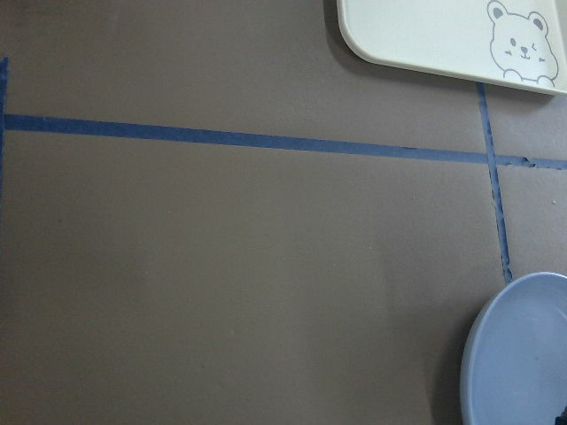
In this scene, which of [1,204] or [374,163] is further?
[374,163]

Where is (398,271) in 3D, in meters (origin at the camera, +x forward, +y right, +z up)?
(0.332, 0.092, -0.045)

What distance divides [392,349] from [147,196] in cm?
21.3

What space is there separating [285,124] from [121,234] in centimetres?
14.3

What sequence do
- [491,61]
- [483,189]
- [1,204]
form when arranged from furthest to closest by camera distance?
[491,61] → [483,189] → [1,204]

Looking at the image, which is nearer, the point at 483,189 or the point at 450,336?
the point at 450,336

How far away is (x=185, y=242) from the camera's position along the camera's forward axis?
0.272 metres

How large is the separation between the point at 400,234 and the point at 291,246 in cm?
9.8

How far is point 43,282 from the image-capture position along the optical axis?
0.238m

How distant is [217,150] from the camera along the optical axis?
0.955 ft

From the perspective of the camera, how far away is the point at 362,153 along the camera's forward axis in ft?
1.109

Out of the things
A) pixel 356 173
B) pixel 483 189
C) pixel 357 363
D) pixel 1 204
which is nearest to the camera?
pixel 1 204

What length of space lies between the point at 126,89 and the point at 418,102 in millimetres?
246

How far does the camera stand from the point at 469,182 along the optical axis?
0.377 metres

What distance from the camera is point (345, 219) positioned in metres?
0.321

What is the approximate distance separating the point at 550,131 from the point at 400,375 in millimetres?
310

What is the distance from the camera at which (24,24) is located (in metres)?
0.257

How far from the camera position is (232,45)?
31.0 cm

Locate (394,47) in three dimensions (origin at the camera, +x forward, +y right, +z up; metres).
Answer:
(0.366, 0.098, 0.149)

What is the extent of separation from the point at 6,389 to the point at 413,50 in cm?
39.3

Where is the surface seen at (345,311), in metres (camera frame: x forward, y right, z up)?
(0.308, 0.046, -0.072)

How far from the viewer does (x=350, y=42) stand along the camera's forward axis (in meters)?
0.342

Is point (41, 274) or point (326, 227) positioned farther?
point (326, 227)
